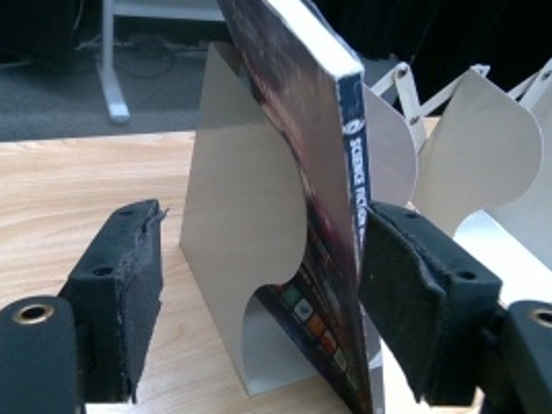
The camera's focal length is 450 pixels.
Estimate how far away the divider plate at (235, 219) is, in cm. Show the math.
Actual size ≈ 19.8 cm
Edges: (235, 76), (251, 394)
Apparent size = √((251 - 235)² + (394 - 76)²) = 318 px
Distance from the camera = focal length × actual size / apparent size = 450 × 19.8 / 318 = 28.0 cm
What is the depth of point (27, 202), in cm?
37.4
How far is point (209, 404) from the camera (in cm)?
27.8
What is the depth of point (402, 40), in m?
2.525
